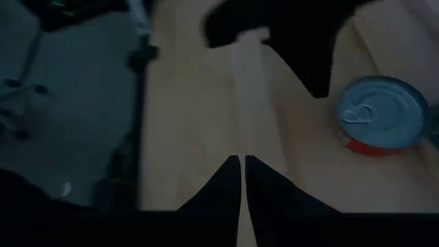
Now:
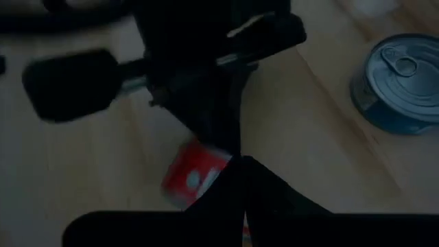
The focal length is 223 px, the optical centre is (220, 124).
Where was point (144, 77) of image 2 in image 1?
moved
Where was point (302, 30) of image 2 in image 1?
moved
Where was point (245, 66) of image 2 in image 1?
moved
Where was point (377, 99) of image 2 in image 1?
moved
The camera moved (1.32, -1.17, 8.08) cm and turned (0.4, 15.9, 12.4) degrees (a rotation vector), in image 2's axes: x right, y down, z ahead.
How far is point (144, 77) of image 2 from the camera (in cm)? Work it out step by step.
Match in image 1: it moved, so can't triangulate
Estimated depth ≈ 13.4 cm
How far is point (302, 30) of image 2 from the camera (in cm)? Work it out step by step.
Match in image 1: it moved, so can't triangulate
Estimated depth ≈ 17.6 cm
